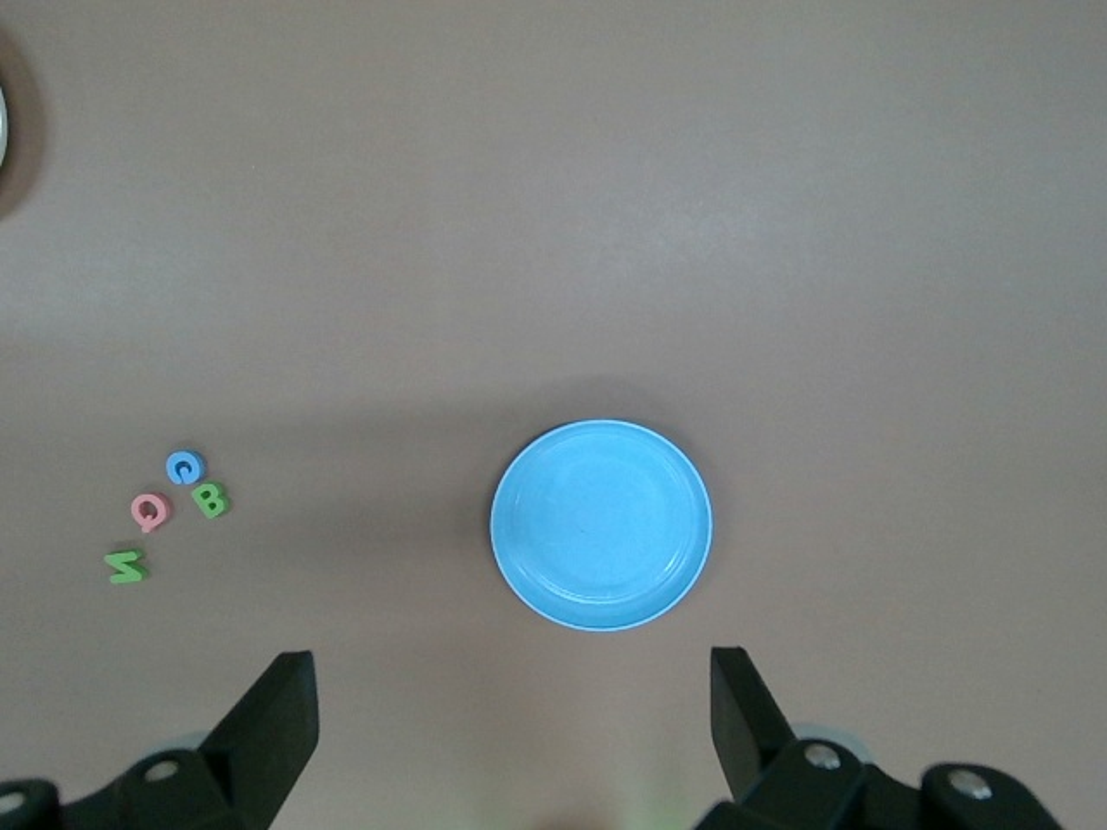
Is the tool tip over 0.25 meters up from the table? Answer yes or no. Yes
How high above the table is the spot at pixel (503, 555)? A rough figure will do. 0.02 meters
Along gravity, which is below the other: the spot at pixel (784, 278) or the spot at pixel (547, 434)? The spot at pixel (784, 278)
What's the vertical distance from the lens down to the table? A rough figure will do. 0.60 meters
